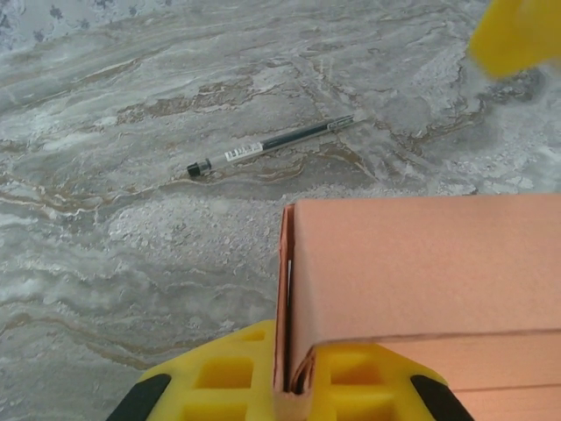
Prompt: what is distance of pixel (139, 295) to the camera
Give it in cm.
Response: I'd estimate 17.0 centimeters.

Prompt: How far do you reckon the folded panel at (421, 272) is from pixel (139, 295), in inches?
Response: Straight line: 5.9 inches.

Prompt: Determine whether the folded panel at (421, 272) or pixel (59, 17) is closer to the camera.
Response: The folded panel at (421, 272) is closest.

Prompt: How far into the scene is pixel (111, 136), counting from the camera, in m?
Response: Pixel (111, 136) sits about 0.257 meters away.

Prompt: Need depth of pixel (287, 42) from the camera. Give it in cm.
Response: Its depth is about 37.0 centimeters.

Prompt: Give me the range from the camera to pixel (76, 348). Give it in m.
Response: I'd estimate 0.152 meters.

